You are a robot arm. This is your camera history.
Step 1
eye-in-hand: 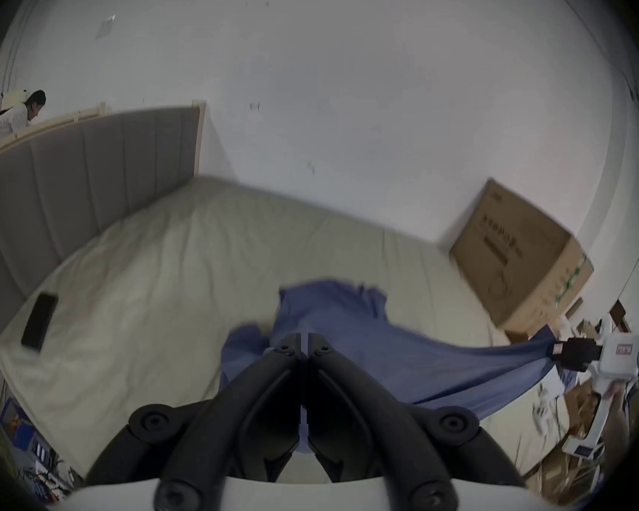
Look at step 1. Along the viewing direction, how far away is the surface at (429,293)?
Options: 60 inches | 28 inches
28 inches
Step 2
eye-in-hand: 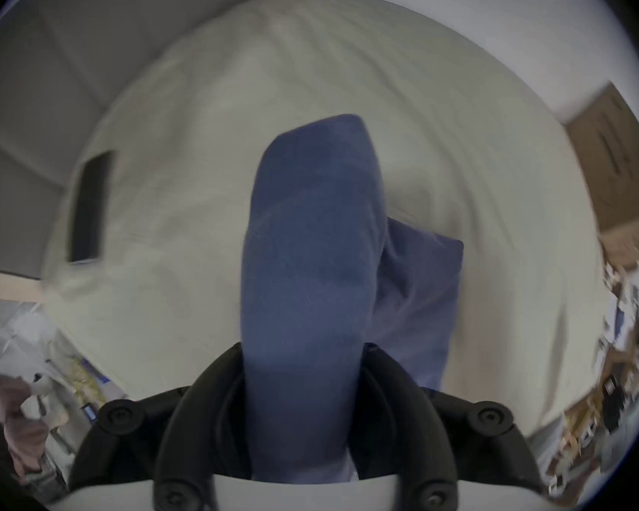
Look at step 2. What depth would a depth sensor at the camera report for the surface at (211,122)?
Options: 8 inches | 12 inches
8 inches
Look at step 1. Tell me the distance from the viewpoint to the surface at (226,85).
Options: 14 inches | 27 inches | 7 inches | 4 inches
27 inches
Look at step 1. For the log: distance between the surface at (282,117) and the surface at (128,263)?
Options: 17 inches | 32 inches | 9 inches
32 inches
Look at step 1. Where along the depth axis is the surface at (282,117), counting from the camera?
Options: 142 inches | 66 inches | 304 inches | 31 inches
31 inches
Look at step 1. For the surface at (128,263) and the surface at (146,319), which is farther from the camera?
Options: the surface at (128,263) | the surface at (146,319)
the surface at (128,263)
